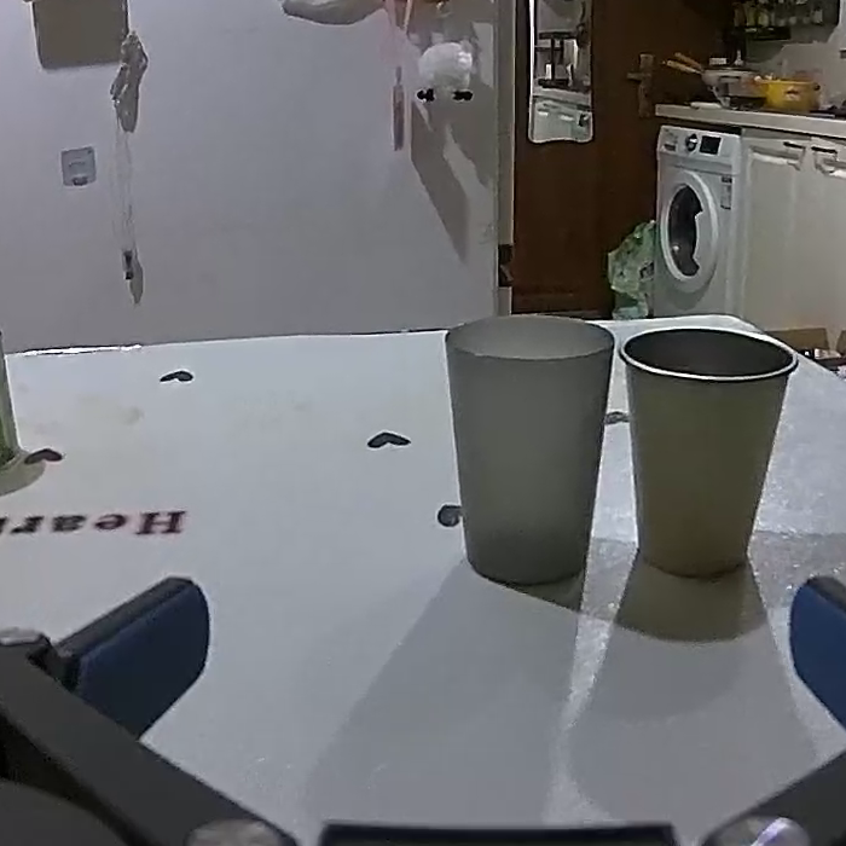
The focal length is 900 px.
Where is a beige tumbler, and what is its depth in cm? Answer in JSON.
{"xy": [702, 450], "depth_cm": 38.4}
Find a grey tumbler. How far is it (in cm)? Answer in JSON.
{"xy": [527, 450], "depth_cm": 38.2}
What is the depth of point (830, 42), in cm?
288.0
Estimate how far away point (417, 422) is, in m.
0.601
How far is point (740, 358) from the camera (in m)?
0.427
